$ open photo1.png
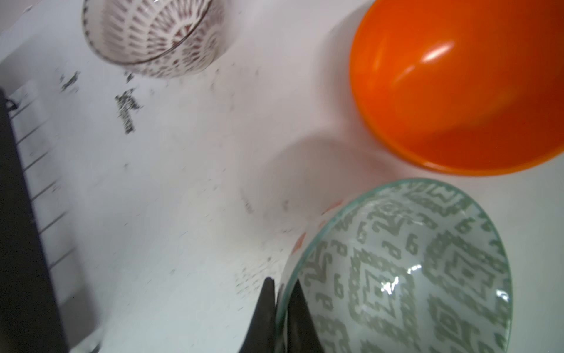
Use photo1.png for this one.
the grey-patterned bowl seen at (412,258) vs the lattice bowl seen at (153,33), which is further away lattice bowl
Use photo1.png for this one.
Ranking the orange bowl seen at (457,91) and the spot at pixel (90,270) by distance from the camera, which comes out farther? spot at pixel (90,270)
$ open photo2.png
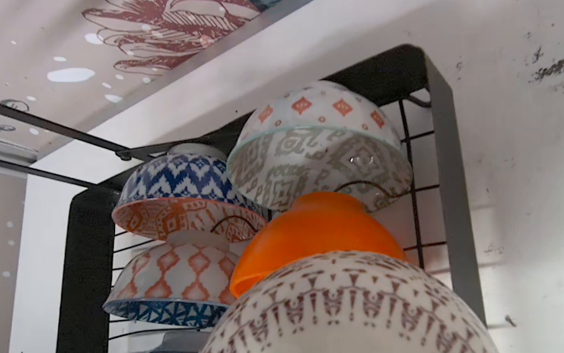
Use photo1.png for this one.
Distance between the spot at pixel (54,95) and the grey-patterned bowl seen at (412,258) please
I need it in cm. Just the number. 38.4
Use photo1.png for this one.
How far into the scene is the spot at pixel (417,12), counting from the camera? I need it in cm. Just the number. 11.8
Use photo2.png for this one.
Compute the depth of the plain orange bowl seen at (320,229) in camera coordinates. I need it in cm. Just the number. 22.1
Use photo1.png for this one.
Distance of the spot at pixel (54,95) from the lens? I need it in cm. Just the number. 22.8
